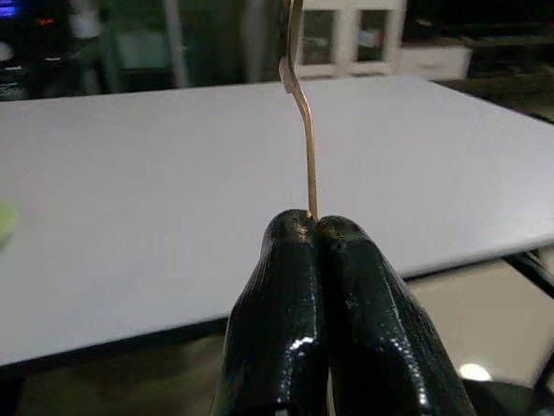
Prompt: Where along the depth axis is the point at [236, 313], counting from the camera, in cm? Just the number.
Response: 6.6

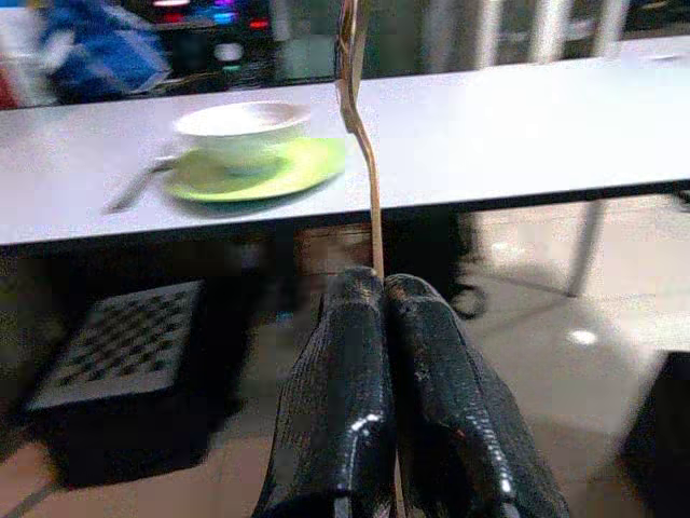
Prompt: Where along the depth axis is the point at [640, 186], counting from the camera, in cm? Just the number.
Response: 44.3

